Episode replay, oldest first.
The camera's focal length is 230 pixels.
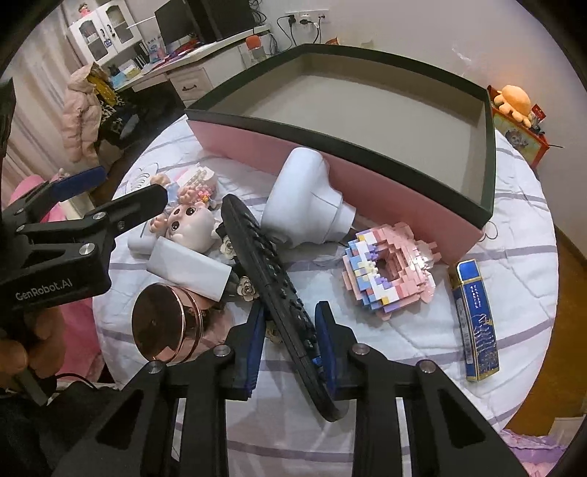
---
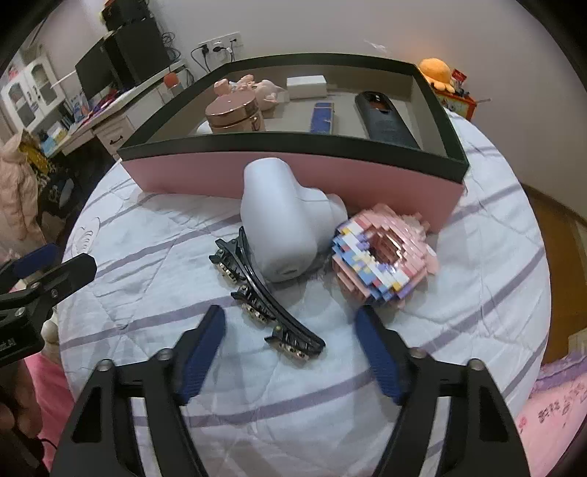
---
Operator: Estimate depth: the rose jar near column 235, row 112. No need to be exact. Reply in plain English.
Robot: The rose jar near column 235, row 112 sits about 6 in away.
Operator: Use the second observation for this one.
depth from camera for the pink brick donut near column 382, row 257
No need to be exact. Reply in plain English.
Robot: Somewhere near 4 in.
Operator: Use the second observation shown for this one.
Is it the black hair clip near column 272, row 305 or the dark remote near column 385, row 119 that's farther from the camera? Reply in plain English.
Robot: It would be the dark remote.
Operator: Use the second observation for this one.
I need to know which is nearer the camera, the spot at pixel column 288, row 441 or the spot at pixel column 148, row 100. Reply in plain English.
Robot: That's the spot at pixel column 288, row 441.
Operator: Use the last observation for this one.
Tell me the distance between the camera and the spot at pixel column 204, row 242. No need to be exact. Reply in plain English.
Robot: I'd estimate 6 in.
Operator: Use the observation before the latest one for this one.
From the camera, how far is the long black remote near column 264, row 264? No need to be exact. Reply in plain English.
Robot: 5 in, roughly.
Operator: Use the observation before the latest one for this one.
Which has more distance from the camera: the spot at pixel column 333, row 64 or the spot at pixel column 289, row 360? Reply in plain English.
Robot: The spot at pixel column 333, row 64, by depth.
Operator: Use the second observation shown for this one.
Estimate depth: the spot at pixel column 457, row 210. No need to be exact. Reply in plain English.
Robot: That's 5 in.
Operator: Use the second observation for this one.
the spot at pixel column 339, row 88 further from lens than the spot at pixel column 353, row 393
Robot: Yes
